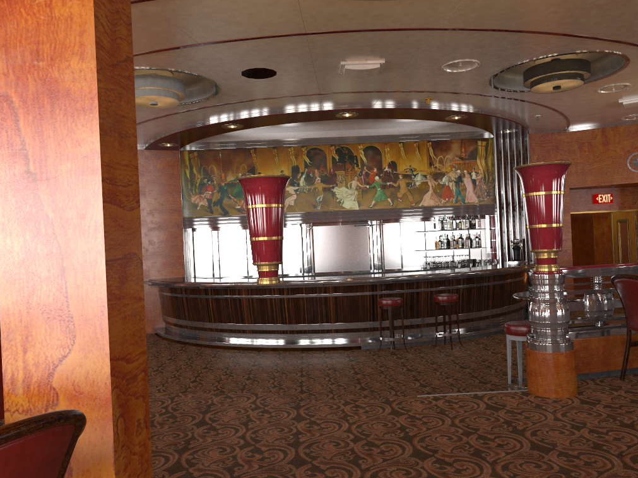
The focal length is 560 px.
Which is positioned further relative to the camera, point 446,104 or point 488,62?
point 446,104

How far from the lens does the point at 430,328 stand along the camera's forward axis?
8505mm

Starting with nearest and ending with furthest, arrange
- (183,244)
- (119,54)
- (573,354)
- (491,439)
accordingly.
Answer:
(119,54) < (491,439) < (573,354) < (183,244)

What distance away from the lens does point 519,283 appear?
383 inches

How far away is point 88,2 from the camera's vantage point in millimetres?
1644

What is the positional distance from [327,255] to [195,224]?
2715mm

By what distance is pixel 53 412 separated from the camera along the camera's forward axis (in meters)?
1.11

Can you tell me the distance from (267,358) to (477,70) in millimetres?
4666

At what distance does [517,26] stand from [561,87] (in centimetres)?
208

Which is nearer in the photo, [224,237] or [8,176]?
[8,176]

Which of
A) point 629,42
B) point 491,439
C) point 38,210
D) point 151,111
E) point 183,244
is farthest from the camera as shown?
point 183,244

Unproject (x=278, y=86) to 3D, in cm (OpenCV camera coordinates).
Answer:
(-52, -196, 724)

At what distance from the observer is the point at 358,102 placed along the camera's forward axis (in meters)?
8.22

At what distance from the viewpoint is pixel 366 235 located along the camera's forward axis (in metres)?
11.4

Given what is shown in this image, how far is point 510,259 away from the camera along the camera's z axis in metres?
11.1

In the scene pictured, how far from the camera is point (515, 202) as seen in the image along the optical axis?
36.3ft

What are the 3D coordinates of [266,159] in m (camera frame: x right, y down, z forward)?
(-1.04, -1.57, 11.15)

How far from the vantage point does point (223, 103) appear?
795cm

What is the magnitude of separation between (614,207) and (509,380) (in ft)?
26.6

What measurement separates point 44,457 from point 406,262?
34.6 ft

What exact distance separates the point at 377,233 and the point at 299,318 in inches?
137

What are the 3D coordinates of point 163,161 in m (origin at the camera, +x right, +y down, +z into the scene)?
(-3.04, -1.51, 10.93)

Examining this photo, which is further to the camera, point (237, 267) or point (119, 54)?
point (237, 267)
